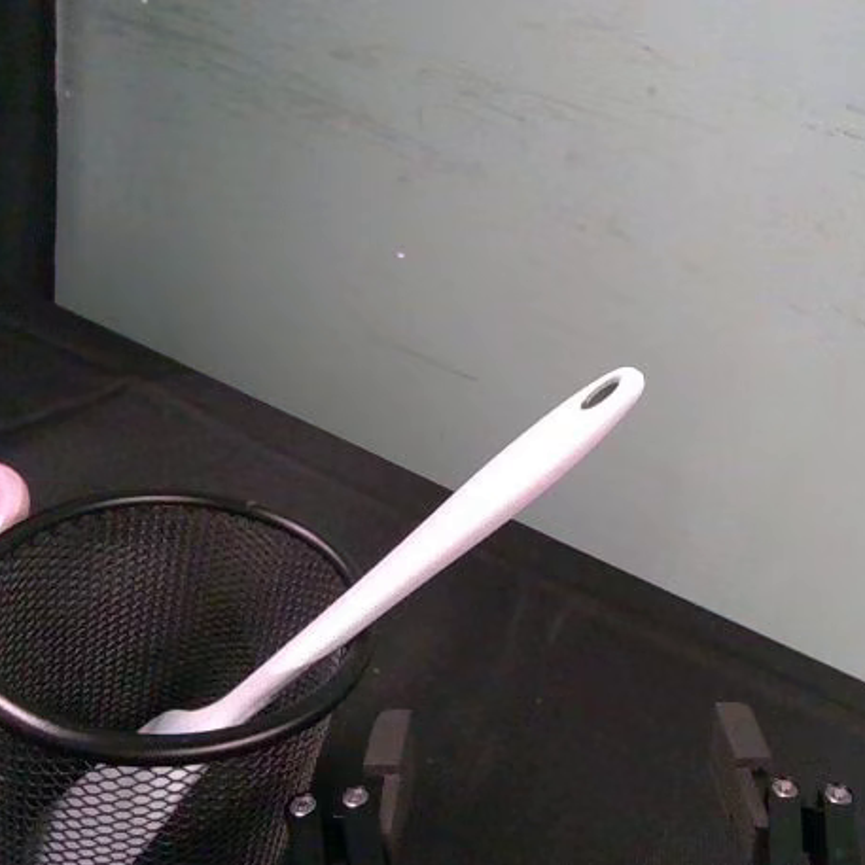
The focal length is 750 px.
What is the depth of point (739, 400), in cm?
68.9
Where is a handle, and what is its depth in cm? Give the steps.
Position in the image: (553, 445)
Endpoints: (216, 716), (642, 375)
Apparent span = sqrt((642 - 216)^2 + (716 - 375)^2) = 546 px
Physical span: about 13.4 cm
Depth = focal length * physical span / apparent span = 750 * 13.4 / 546 = 18.4 cm
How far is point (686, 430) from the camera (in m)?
0.715
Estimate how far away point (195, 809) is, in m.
0.152
